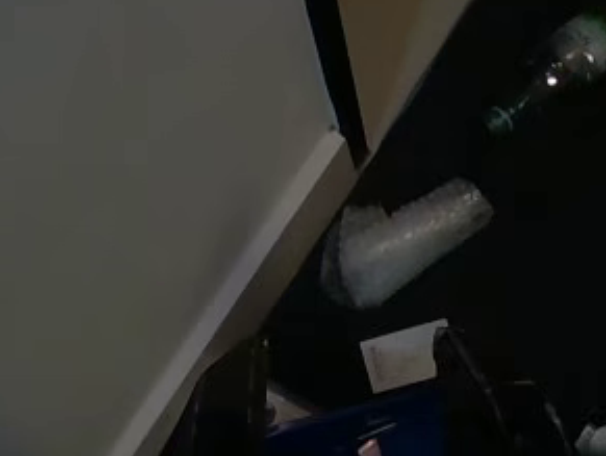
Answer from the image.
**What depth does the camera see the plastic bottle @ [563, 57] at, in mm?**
~767 mm.

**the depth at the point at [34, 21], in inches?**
~14.7 in.

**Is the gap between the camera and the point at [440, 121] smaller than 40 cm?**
No.

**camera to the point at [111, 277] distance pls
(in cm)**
~52.6 cm.

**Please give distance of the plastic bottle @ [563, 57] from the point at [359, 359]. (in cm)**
~32.7 cm.

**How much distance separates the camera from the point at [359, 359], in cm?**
~71.6 cm.

